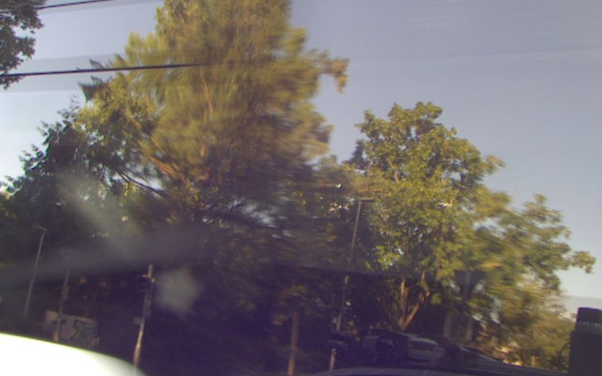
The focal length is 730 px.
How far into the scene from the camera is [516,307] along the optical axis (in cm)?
145

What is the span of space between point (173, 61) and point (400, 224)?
867 mm

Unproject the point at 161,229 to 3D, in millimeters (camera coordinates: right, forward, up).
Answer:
(-430, 2226, -123)

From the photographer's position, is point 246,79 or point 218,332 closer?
point 218,332

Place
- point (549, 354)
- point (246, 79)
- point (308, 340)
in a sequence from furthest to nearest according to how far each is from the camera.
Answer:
point (246, 79) → point (308, 340) → point (549, 354)

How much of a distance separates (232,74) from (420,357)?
86cm

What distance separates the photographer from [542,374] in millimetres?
1422

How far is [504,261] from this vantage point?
1472 millimetres

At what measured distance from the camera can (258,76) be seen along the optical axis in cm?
192

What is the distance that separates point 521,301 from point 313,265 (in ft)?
1.71

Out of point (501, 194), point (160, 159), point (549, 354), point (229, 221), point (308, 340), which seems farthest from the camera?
point (160, 159)

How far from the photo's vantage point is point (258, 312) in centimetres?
175

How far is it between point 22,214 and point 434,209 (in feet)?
11.2

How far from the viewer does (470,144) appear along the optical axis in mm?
1956

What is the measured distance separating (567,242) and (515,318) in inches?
7.1

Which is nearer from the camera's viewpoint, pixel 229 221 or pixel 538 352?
pixel 538 352

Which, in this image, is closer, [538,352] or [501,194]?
[538,352]

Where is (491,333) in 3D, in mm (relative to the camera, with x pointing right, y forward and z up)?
(385, 1469, -284)

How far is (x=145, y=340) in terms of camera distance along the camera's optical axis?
4.86 metres

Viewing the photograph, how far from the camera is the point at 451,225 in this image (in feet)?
5.48

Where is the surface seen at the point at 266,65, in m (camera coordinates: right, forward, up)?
(-0.09, 1.89, 0.29)

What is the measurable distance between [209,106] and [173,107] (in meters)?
0.46

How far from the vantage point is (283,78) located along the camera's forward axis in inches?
72.5
